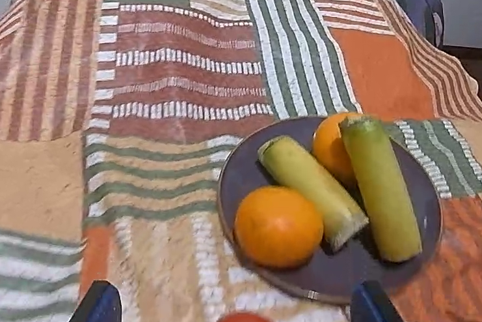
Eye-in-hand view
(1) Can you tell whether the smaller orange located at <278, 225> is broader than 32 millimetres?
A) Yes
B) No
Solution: A) Yes
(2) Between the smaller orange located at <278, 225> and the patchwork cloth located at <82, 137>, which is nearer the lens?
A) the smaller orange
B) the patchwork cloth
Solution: A) the smaller orange
